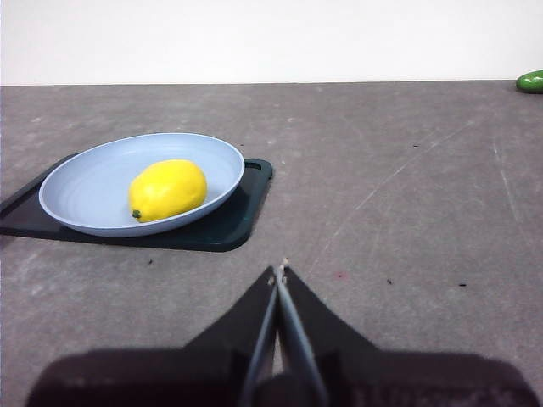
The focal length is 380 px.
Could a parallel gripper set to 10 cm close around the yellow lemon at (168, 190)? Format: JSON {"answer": true}
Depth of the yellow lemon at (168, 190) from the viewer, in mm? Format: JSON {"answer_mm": 324}
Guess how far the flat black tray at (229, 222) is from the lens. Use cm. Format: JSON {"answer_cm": 35.6}
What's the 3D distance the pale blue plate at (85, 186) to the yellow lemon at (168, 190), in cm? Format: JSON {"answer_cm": 13.7}
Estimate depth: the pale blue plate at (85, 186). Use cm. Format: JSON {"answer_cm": 40.5}
